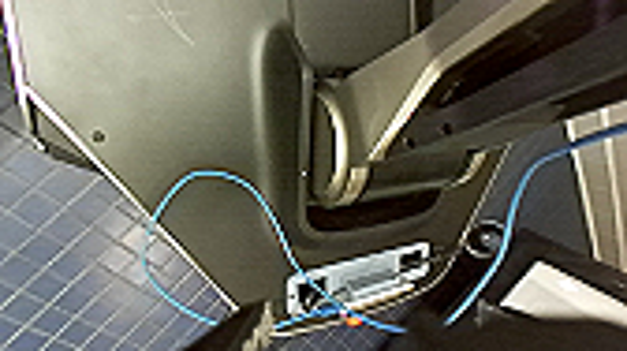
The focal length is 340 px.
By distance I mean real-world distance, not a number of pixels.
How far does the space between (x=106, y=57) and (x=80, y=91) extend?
3.4 cm

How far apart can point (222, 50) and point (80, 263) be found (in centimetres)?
51.3

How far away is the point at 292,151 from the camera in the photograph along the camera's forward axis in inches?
12.86

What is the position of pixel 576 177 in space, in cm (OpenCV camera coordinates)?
(107.1, -3.0, 133.2)

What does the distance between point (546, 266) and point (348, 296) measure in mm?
728

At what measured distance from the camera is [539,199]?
125.9 centimetres

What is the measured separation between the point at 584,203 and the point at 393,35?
1473 millimetres

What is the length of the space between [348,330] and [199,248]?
2.597 ft

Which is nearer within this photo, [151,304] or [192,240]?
[192,240]

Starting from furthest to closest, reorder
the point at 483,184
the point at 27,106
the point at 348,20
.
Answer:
the point at 483,184
the point at 348,20
the point at 27,106

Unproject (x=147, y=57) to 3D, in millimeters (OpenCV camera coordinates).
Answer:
(-138, -108, 285)

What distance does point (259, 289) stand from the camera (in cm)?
37.3

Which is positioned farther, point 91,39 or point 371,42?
point 371,42

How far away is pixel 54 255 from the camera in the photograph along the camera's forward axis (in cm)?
57.4

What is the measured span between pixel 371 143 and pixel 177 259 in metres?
0.550

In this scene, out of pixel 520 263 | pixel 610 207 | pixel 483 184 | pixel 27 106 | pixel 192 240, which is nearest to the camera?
pixel 27 106

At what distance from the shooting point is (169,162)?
306mm

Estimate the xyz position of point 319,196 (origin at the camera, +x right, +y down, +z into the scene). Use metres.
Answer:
(0.010, 0.011, 0.334)

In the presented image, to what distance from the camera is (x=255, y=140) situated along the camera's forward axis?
1.101ft

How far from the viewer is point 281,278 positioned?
0.383 m

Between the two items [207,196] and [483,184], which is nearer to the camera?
[207,196]

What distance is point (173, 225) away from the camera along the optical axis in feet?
1.030

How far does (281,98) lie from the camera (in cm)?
32.0
